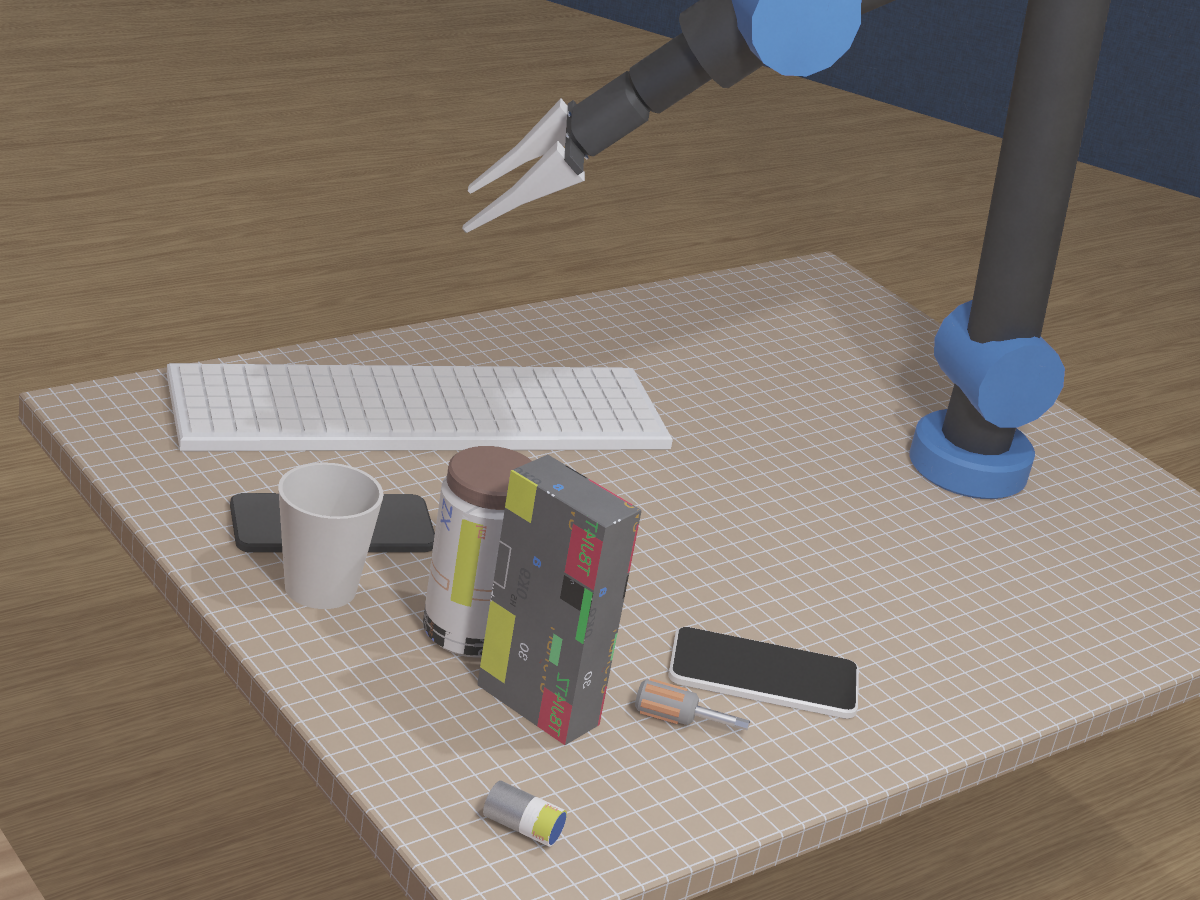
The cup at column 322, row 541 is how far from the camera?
Roughly 1.50 meters.
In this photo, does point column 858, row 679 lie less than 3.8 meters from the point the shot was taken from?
Yes
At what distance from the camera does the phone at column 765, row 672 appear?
Looks like 1.55 meters.
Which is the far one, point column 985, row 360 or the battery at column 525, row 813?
Looks like point column 985, row 360.
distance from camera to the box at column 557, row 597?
Roughly 1.40 meters.
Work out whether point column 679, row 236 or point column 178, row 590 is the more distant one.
It's point column 679, row 236.
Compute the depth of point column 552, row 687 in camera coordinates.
Point column 552, row 687 sits about 1.44 meters away.
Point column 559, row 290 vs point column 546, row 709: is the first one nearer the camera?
No
